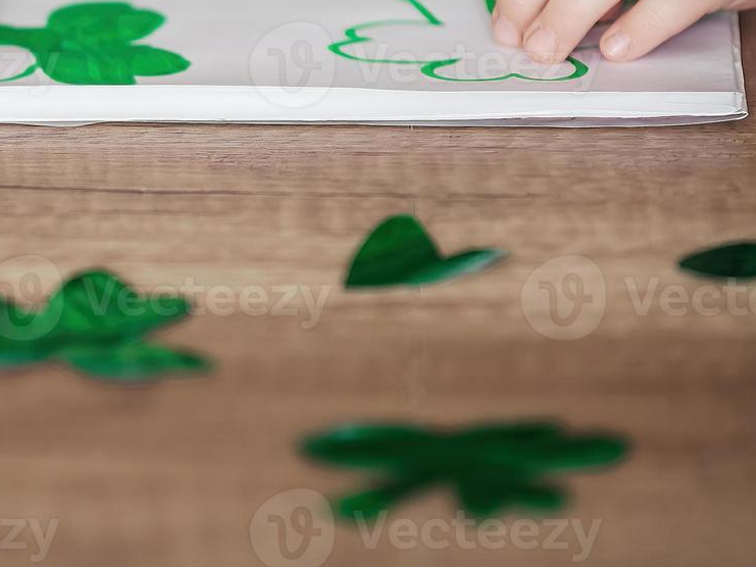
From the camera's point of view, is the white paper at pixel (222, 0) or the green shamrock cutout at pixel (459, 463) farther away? white paper
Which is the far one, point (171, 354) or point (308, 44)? point (308, 44)
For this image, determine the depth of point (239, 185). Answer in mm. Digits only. 428
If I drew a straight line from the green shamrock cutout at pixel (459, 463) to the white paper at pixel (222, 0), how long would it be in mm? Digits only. 157
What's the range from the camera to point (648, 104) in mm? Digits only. 444
